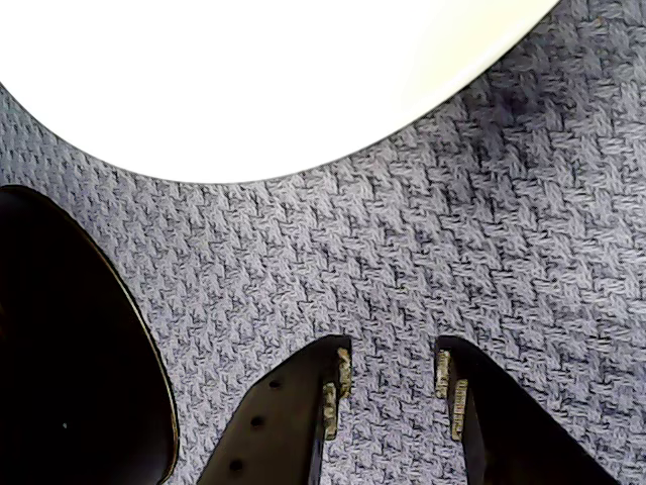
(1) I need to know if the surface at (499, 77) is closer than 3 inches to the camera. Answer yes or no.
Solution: no
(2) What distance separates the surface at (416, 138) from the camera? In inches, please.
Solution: 4.8 inches
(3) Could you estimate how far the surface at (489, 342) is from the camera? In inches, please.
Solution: 5.1 inches
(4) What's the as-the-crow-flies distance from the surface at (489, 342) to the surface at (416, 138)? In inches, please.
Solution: 2.0 inches
